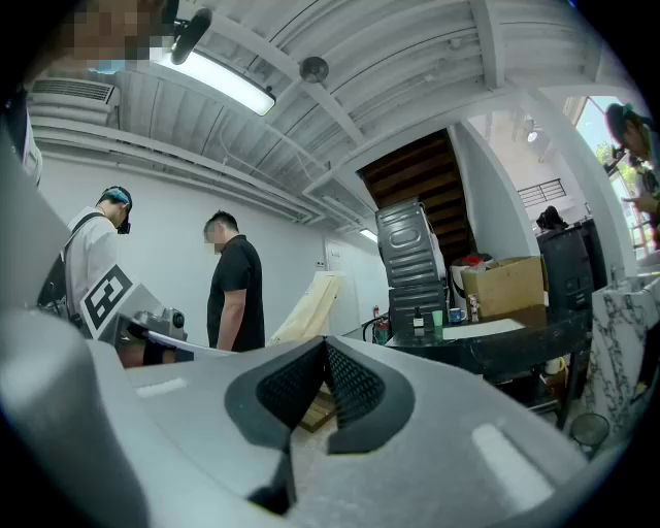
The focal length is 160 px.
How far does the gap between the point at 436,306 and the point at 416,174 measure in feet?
5.331

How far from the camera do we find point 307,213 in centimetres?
252.7

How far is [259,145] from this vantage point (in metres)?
1.479

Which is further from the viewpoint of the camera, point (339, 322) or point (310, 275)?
point (339, 322)

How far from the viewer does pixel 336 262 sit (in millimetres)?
3284

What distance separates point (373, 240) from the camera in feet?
13.916

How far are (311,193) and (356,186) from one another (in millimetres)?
722

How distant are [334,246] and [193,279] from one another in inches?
102.11

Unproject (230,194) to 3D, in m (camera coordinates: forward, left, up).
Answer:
(1.732, 1.277, 0.860)

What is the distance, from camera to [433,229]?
2.283m

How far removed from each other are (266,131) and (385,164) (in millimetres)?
1470

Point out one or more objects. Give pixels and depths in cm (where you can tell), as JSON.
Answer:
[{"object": "black worktop", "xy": [516, 339]}, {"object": "small dark bottle", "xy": [417, 320], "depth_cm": 93.8}]

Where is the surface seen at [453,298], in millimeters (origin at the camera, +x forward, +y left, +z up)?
(1660, -1584, -483)

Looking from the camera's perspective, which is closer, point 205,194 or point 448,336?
point 448,336

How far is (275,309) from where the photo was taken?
2020 millimetres

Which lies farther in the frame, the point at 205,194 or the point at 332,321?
the point at 332,321

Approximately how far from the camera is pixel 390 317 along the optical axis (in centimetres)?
137.5

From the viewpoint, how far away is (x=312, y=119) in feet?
4.180
